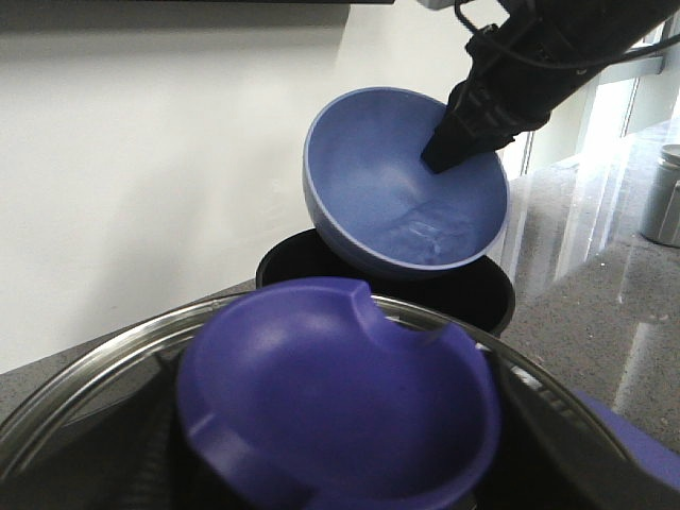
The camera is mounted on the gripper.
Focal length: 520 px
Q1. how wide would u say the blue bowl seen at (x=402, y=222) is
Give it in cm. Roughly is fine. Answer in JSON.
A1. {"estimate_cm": 15}

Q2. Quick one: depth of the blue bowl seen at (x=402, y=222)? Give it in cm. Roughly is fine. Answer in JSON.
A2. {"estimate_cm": 40}

